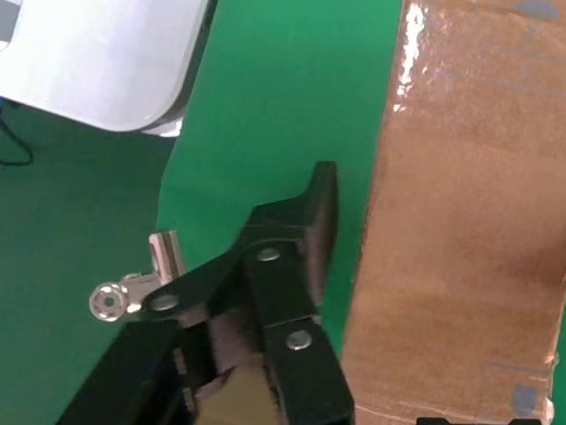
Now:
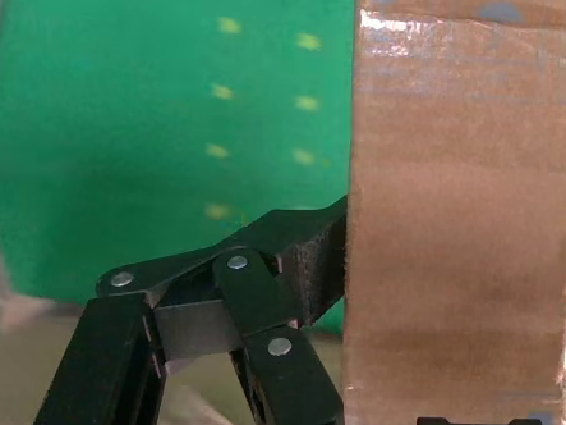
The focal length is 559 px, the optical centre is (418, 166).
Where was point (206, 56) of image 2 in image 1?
hidden
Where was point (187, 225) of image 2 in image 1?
hidden
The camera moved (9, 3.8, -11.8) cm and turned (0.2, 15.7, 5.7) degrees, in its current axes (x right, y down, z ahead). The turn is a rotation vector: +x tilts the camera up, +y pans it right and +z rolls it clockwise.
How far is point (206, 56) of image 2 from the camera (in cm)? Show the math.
Match in image 1: hidden, so can't triangulate
Estimated depth: about 48.3 cm
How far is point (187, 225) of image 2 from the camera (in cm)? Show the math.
Match in image 1: hidden, so can't triangulate
Estimated depth: about 48.1 cm
